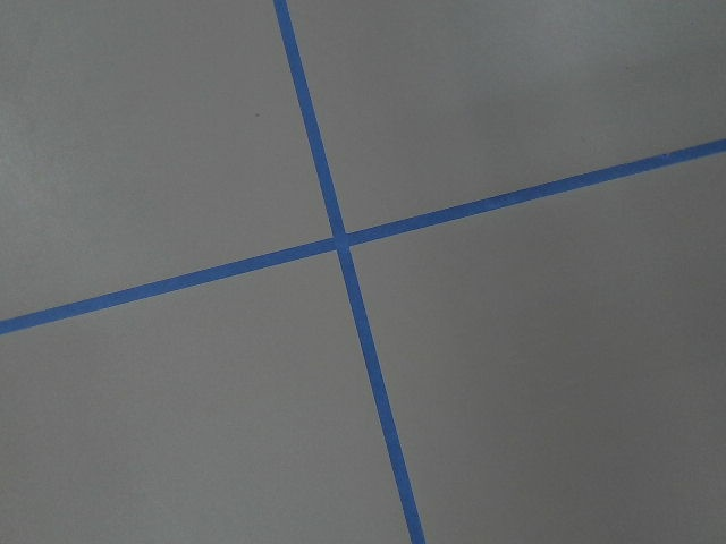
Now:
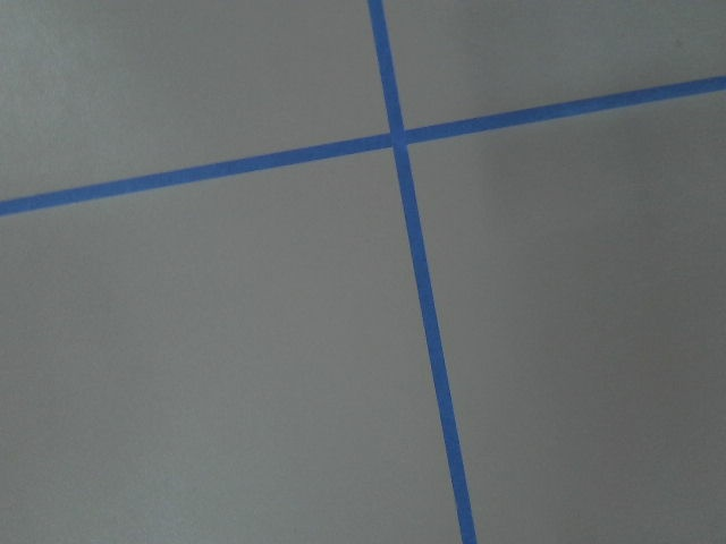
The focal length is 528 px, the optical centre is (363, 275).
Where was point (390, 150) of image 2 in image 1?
[335, 252]
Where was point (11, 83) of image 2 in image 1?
out of view
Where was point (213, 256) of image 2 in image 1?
[180, 361]
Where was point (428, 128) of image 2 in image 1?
[367, 230]
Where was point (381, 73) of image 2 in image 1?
[322, 185]
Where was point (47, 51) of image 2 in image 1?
[22, 188]
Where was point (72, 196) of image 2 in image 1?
[49, 316]
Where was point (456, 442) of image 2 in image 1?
[416, 517]
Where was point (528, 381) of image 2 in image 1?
[477, 454]
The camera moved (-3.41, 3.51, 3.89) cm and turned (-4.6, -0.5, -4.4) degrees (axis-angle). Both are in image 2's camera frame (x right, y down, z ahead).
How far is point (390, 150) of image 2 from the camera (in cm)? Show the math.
Match in image 1: (335, 252)
Lens distortion: small
With the camera's turn undone = (335, 252) rotated by (4.6, 0.5, 4.4) degrees = (343, 207)
Parallax in y = 207 - 150 = 57 px
Pixels from centre = 207 - 275 = -68 px
Depth = (focal length * move down - pixels from centre * move ahead) / parallax = (528 * 3.51 - (-68) * 3.89) / 57 = (1853.28 - (-264.52)) / 57 = 2117.8 / 57 = 37.2 cm
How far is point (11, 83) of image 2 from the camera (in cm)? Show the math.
Match in image 1: out of view, so can't triangulate
Depth ~ 36.3 cm
